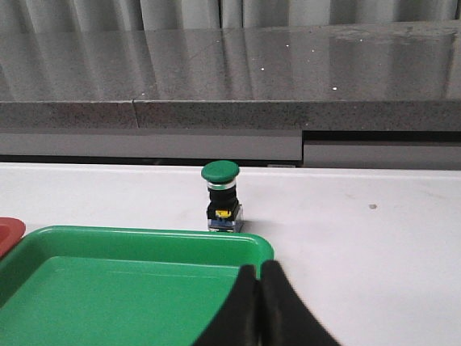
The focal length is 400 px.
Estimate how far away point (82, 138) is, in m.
0.58
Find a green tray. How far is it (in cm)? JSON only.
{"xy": [105, 305], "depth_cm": 34.6}
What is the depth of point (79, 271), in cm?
38.6
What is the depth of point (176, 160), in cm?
58.4
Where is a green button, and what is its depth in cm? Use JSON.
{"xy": [220, 171], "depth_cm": 38.8}
